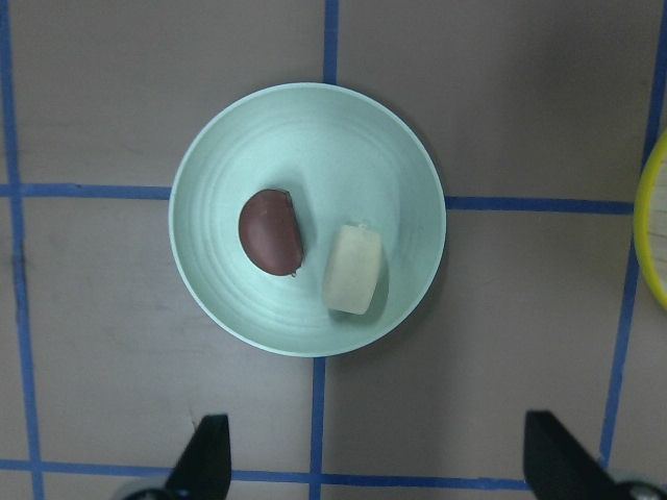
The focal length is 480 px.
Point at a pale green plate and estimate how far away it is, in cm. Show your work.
Location: (323, 143)
Edges: (169, 219), (444, 219)
Size in the image = 444 − 169 = 275 px
Actual size ≈ 19.9 cm
Depth = focal length × actual size / size in the image = 480 × 19.9 / 275 = 34.7 cm
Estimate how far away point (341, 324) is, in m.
0.38
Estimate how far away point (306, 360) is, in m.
0.40
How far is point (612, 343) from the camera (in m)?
0.39
